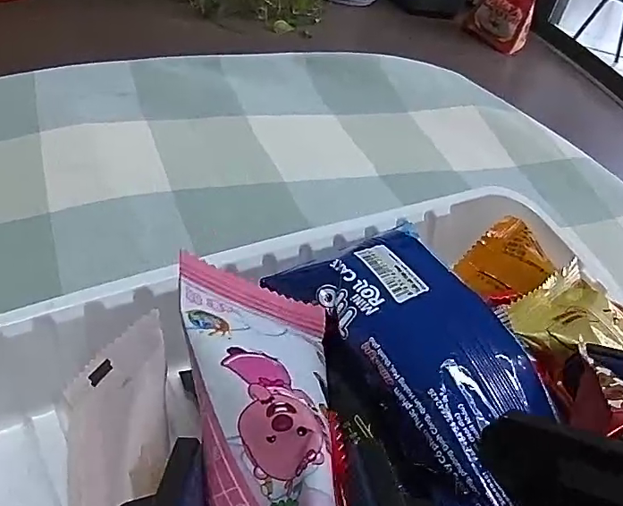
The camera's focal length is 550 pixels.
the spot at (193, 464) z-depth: 4 inches
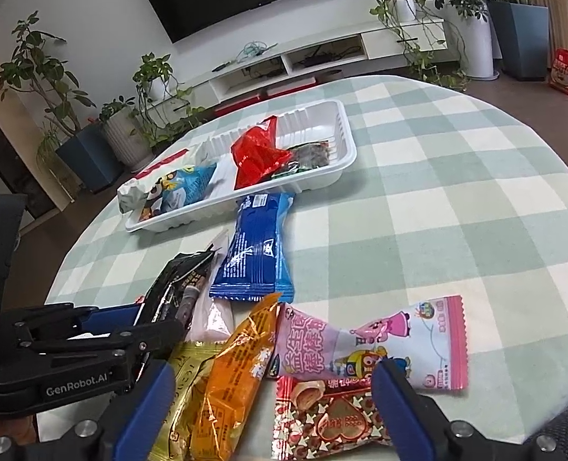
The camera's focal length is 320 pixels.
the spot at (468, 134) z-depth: 12 inches
